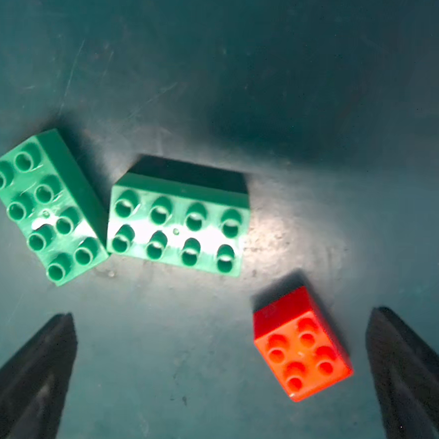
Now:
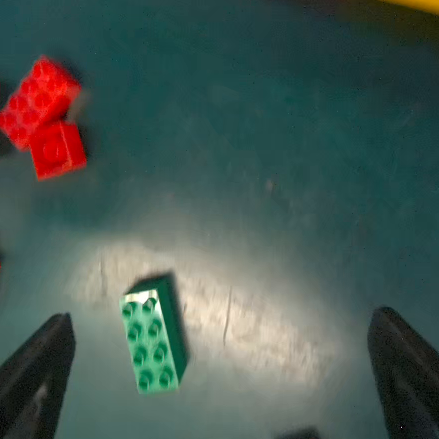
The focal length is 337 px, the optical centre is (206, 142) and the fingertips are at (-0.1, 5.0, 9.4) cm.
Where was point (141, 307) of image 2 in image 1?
[18, 166]
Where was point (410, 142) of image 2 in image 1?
out of view
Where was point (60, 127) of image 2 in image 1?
out of view
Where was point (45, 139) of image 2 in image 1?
out of view
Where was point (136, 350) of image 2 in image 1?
[32, 232]
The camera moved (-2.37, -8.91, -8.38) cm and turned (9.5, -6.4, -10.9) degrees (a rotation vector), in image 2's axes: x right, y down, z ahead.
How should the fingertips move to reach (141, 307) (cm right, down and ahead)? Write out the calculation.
Match in image 1: (18, 166)
Lens distortion: small, but non-square pixels can throw off triangulation
Depth by eye ≈ 24.5 cm
Right of the camera ≈ -4.8 cm
Down from the camera ≈ 11.3 cm
From the fingertips = (right, down, depth) - fingertips = (-4.8, 11.3, 24.5) - (-0.1, 5.0, 9.4) = (-4.7, 6.3, 15.1) cm
Would closing now pinch that exact spot? no
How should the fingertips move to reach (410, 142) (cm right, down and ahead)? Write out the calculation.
Match in image 1: out of view, so can't triangulate
Depth by eye ≈ 22.7 cm
Right of the camera = (x - centre x) * depth / focal length = (410 - 206) * 22.7 / 337 = 13.7 cm
Down from the camera = (y - centre y) * depth / focal length = (142 - 142) * 22.7 / 337 = 0.0 cm
From the fingertips = (right, down, depth) - fingertips = (13.7, 0.0, 22.7) - (-0.1, 5.0, 9.4) = (13.8, -5.0, 13.3) cm
Would closing now pinch that exact spot? no
